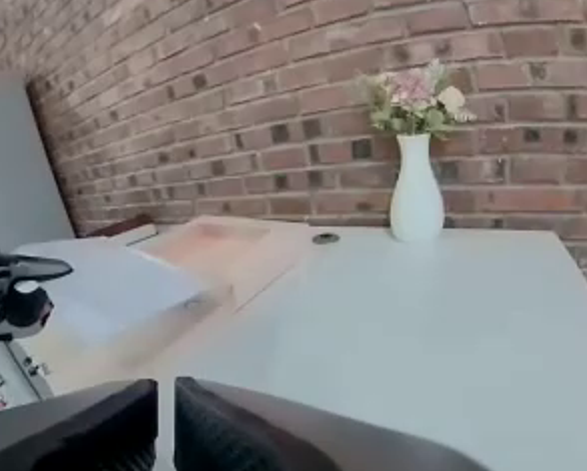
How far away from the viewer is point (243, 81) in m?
0.757

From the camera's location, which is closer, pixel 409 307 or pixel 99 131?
pixel 409 307

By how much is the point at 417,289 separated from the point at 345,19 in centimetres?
57.0

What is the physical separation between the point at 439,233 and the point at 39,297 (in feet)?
2.571

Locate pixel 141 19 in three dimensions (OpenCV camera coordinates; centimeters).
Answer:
(-40.8, -68.3, 73.4)

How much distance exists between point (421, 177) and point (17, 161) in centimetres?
142.7

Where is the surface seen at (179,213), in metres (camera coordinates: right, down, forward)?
(-0.390, -0.078, 1.013)

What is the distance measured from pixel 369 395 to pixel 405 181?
43.5 cm

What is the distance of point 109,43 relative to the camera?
2.602 feet

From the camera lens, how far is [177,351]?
44.2 cm

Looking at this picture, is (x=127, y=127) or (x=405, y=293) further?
(x=127, y=127)

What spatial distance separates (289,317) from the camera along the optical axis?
515 millimetres

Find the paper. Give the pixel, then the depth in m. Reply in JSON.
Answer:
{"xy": [119, 285], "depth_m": 0.379}

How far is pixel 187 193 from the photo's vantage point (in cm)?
96.6

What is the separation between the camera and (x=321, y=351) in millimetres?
440

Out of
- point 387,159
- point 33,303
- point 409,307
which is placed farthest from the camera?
point 387,159

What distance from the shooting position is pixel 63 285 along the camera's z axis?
0.337m

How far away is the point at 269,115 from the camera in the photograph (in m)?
0.779
